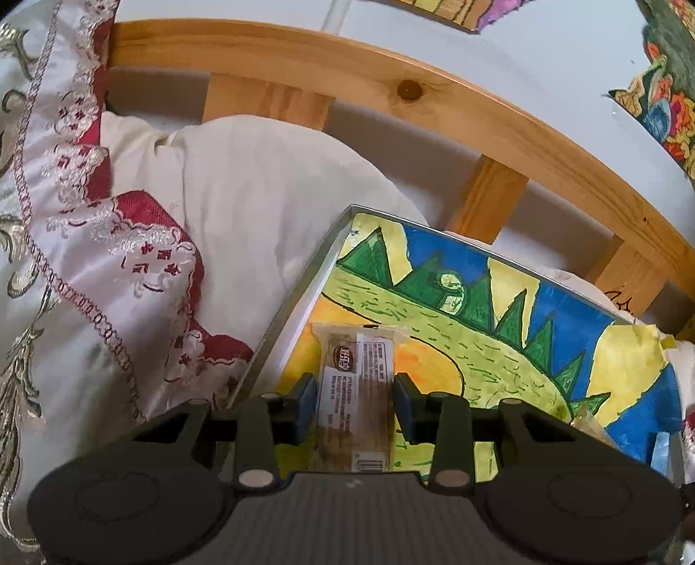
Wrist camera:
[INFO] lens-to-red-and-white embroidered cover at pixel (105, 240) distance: 15 centimeters
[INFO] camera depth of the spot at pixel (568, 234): 30 centimeters
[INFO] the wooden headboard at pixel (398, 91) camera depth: 24 centimeters
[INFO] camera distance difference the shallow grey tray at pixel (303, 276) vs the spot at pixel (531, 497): 16 centimeters
